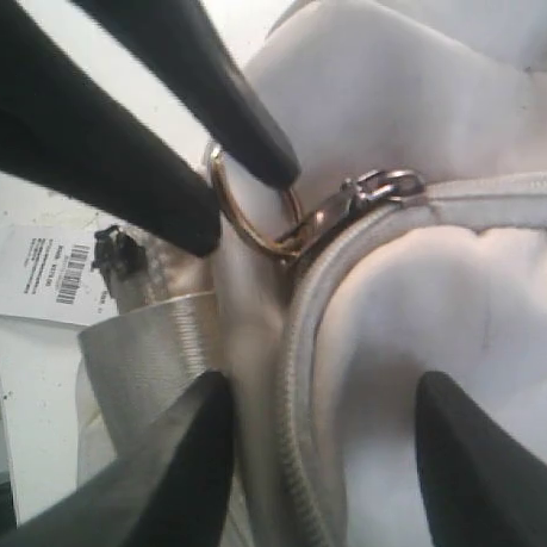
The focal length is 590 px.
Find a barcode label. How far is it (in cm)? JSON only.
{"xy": [53, 280], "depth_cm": 29.2}
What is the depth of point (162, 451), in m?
0.086
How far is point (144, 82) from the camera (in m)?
0.343
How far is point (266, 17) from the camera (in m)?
0.366
